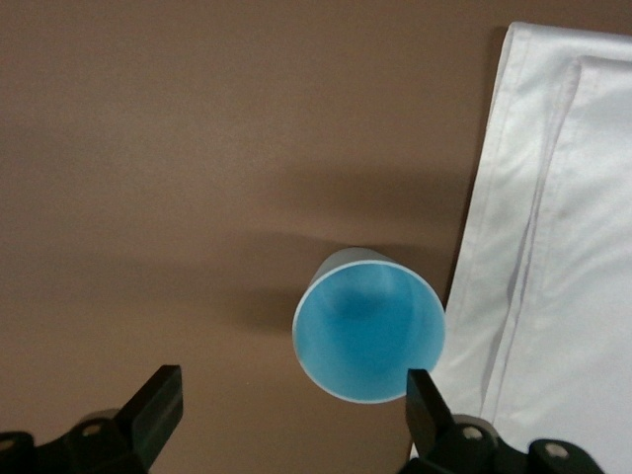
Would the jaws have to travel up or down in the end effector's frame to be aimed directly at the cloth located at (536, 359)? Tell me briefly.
Move the gripper down.
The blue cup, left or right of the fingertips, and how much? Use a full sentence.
Centering the tool tip on the blue cup calls for a sideways translation of 0.045 meters to the right.
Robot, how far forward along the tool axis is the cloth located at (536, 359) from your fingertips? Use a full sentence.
The approach-axis offset between the TCP and the cloth is 0.111 meters.
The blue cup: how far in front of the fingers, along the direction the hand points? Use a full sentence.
The forward offset of the blue cup from the gripper's fingertips along the tool axis is 0.100 meters.
